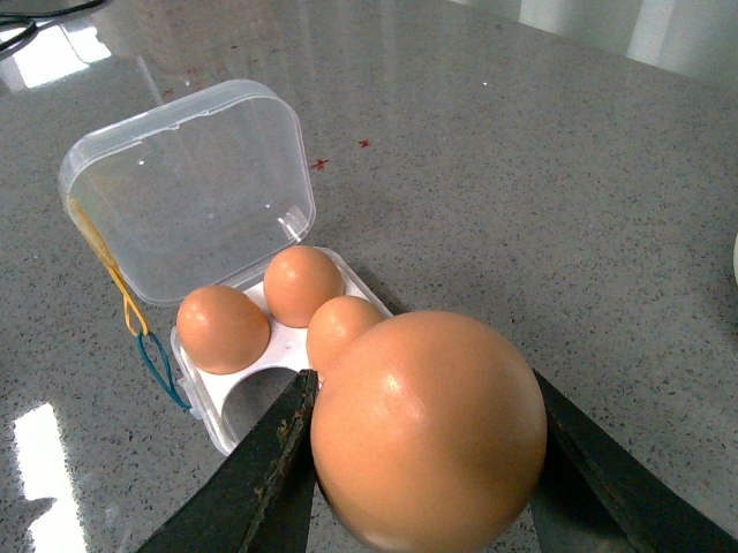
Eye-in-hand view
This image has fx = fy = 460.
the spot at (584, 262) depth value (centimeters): 28.9
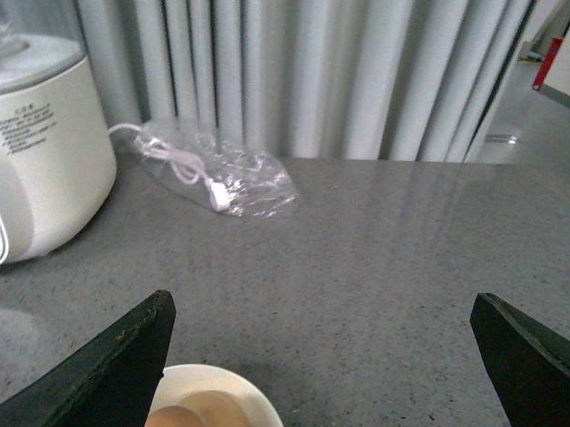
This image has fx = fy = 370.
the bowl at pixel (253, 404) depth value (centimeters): 21.9
